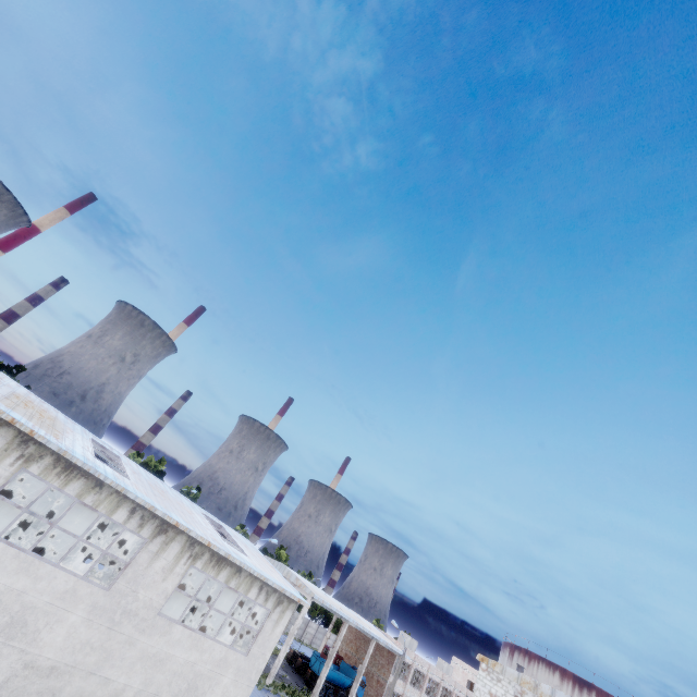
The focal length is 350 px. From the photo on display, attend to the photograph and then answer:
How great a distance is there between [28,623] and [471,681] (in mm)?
87568

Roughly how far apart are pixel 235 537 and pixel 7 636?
477 inches

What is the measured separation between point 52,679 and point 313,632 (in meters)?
70.2

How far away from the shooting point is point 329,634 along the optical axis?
54.1 m

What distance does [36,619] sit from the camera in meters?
12.4

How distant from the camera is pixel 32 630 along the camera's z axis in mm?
12305

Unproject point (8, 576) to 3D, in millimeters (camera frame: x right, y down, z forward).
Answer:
(-11742, 7872, 12023)

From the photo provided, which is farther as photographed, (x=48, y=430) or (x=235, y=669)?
(x=235, y=669)

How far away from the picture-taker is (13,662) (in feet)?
39.2

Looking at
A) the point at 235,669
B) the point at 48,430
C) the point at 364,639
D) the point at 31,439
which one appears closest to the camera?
the point at 31,439

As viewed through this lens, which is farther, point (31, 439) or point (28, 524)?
point (28, 524)

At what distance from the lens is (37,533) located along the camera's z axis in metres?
24.4

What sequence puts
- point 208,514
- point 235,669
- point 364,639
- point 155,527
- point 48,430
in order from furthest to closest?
point 364,639
point 208,514
point 235,669
point 155,527
point 48,430

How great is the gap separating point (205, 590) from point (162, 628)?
33.4 feet

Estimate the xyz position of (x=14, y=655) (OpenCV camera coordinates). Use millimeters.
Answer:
(-11464, 10529, 11969)

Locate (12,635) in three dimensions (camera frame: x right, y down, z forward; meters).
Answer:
(-11.55, 9.86, 11.98)

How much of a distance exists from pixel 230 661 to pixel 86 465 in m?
11.9

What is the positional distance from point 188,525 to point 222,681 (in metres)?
7.63

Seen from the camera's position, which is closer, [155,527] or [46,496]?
[155,527]

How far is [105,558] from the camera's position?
26766 mm

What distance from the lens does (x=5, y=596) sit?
1195 cm

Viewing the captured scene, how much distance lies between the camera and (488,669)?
26.1 m

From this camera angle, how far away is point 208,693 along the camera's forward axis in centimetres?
1599
